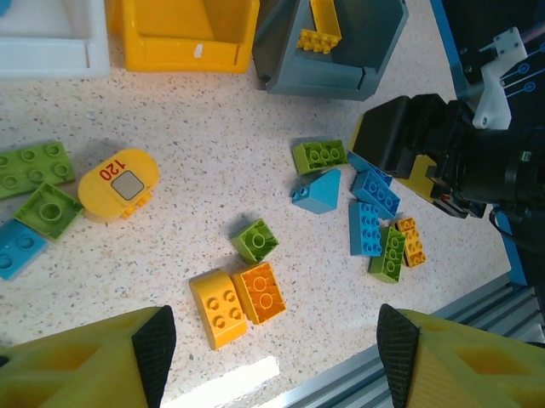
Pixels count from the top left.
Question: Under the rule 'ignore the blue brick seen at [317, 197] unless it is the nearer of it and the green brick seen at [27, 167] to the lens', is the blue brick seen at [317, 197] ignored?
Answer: yes

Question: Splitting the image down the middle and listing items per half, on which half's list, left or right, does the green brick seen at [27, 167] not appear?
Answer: right

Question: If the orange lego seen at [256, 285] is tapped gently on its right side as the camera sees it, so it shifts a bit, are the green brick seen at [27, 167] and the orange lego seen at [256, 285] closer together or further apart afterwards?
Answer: closer together

